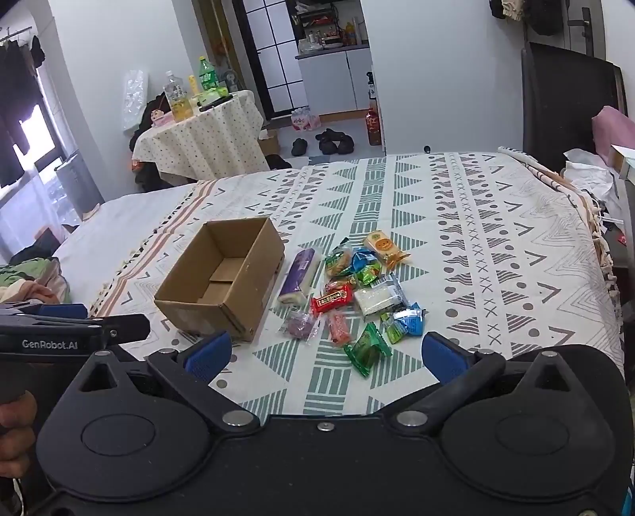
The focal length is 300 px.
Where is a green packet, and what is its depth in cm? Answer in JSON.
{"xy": [371, 344], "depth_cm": 35.4}
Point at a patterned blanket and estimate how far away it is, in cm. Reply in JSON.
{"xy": [503, 271], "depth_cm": 41.8}
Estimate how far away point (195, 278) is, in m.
0.515
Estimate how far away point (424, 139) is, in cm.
165.4
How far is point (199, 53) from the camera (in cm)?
155.2
